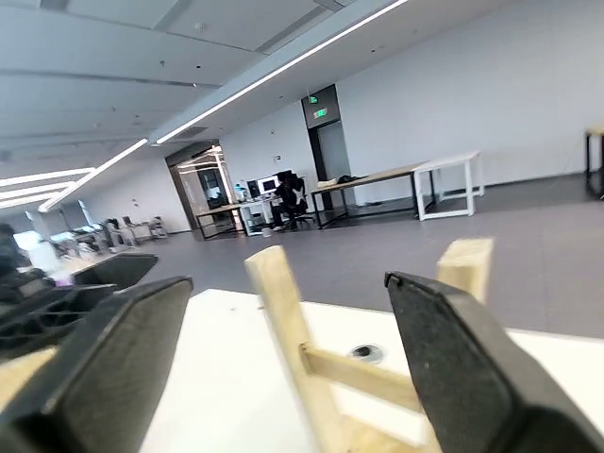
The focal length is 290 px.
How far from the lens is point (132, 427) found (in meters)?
0.065

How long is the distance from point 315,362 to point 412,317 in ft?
0.457

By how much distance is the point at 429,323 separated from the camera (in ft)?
0.240

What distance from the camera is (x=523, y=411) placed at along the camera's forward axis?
0.046 metres

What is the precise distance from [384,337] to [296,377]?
0.894 feet

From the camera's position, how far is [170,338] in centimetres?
8.3

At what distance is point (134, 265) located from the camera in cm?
25.1

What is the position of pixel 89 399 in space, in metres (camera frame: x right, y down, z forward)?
(-0.040, 0.029, 0.055)

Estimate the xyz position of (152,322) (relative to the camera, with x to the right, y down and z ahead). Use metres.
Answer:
(-0.038, 0.020, 0.074)

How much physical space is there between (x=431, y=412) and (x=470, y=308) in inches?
1.27

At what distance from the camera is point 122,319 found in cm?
6.4

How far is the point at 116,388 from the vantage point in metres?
0.061

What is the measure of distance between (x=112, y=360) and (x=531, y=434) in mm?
80

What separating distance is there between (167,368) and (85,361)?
0.097 ft

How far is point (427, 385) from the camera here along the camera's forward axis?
0.076 meters

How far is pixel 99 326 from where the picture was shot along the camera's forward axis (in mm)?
62

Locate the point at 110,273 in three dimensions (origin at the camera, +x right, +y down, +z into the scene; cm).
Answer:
(-16.2, 2.3, 24.6)
